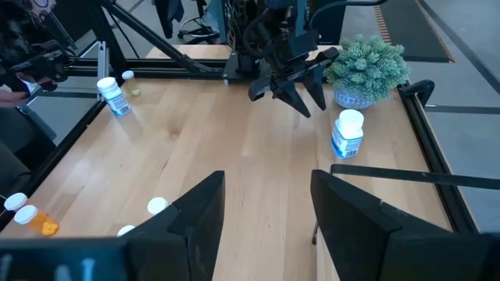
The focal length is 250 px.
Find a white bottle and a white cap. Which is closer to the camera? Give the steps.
White bottle: pixel (348, 128), depth ~ 42.5 cm
White cap: pixel (26, 213), depth ~ 36.6 cm
Depths: 36.6 < 42.5
Answer: white cap
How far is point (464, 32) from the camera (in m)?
2.443
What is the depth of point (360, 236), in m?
0.073
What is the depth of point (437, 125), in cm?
164.9
